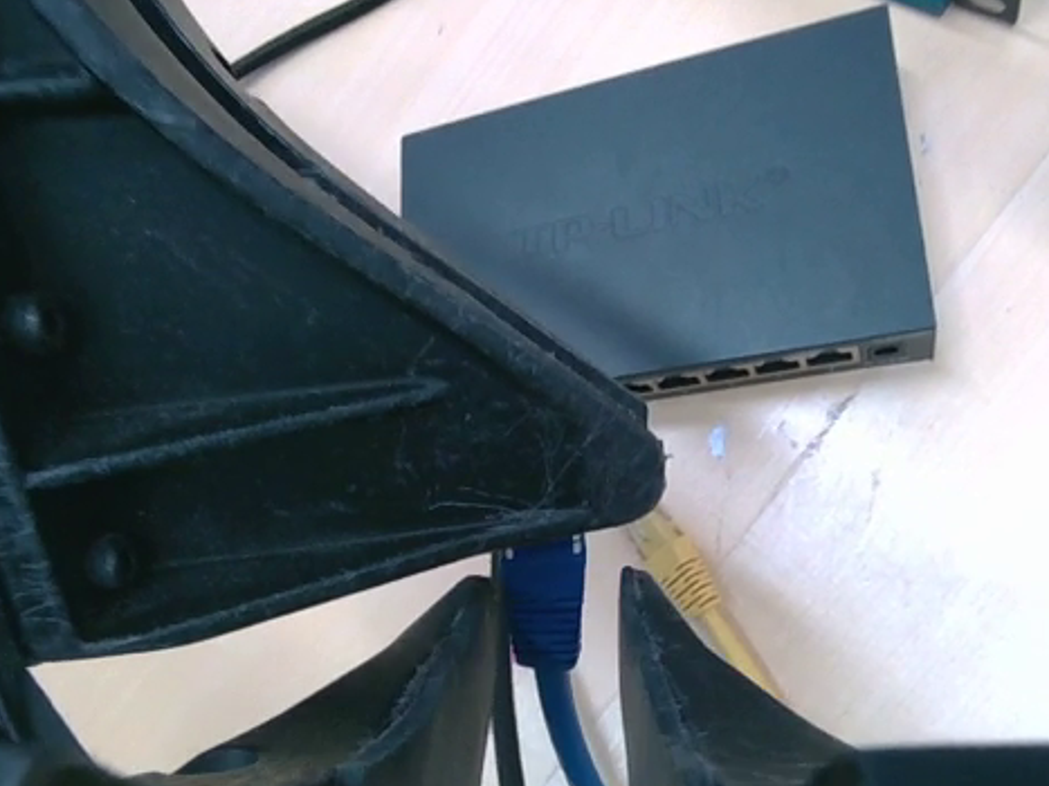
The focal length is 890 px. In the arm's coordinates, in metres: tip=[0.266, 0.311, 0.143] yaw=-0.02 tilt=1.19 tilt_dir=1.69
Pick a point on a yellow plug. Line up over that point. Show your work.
Yellow plug: at (674, 562)
Going straight down, the gripper lands at: (555, 595)
Error right in the picture ≈ -0.004 m
Error up in the picture ≈ 0.025 m
Picture right, in the arm's axes = (cos(yaw), sin(yaw)) = (cos(-0.02), sin(-0.02)) = (1.000, -0.020)
Picture up, in the arm's axes = (-sin(yaw), cos(yaw)) = (0.020, 1.000)
Move = error right × picture right + error up × picture up = -0.004 × (1.000, -0.020) + 0.025 × (0.020, 1.000) = (-0.004, 0.025) m
New position = tip + move = (0.266, 0.311) + (-0.004, 0.025) = (0.262, 0.336) m
Length of the move = √((-0.004)² + 0.025²) = 0.025 m
Lined up to begin with (within 0.02 m)? 0.025 ≥ 0.02, so no
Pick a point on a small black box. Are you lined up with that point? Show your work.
Small black box: at (704, 221)
Going straight down, the gripper lands at: (555, 595)
Error right in the picture ≈ 0.014 m
Error up in the picture ≈ 0.119 m
Picture right, in the arm's axes = (cos(yaw), sin(yaw)) = (cos(-0.02), sin(-0.02)) = (1.000, -0.020)
Picture up, in the arm's axes = (-sin(yaw), cos(yaw)) = (0.020, 1.000)
Move = error right × picture right + error up × picture up = 0.014 × (1.000, -0.020) + 0.119 × (0.020, 1.000) = (0.016, 0.119) m
New position = tip + move = (0.266, 0.311) + (0.016, 0.119) = (0.282, 0.430) m
Length of the move = √(0.016² + 0.119²) = 0.120 m
Lined up (within 0.02 m)? 0.120 ≥ 0.02, so no
